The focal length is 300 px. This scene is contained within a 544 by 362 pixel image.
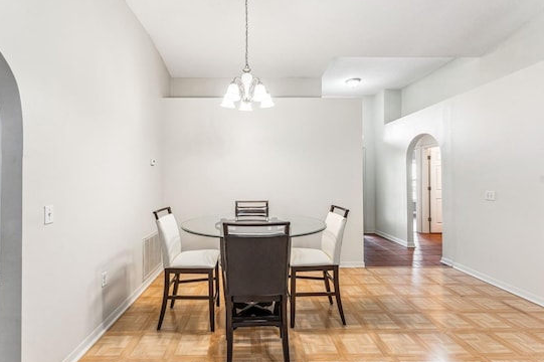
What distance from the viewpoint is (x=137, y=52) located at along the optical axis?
305 cm

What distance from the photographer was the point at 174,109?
4.18 meters

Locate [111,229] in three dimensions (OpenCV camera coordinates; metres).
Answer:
(-1.38, 0.42, 2.46)

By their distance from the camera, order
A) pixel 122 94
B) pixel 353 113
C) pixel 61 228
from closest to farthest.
1. pixel 61 228
2. pixel 122 94
3. pixel 353 113

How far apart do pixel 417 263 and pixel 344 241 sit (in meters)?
1.16

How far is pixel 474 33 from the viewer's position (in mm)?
3610

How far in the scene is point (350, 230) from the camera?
14.1 feet

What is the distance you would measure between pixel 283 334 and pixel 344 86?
5279mm

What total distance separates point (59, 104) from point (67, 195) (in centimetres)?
58

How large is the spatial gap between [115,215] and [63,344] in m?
1.04

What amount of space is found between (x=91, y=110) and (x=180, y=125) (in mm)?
2085

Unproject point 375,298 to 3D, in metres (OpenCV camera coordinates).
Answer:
(1.07, 1.22, 3.18)

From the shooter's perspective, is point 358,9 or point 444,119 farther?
point 444,119

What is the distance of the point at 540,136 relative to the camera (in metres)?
3.08

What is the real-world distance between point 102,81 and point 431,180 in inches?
265

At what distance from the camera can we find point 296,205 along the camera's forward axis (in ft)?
14.1

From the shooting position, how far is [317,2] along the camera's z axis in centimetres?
288

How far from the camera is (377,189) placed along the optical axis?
6.76 m

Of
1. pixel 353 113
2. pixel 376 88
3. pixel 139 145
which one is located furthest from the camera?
pixel 376 88

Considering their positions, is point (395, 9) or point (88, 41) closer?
point (88, 41)

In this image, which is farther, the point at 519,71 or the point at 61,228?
the point at 519,71

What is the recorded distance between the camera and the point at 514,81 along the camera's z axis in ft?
11.0

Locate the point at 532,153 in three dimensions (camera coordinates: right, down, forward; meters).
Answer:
(2.62, -0.28, 3.17)
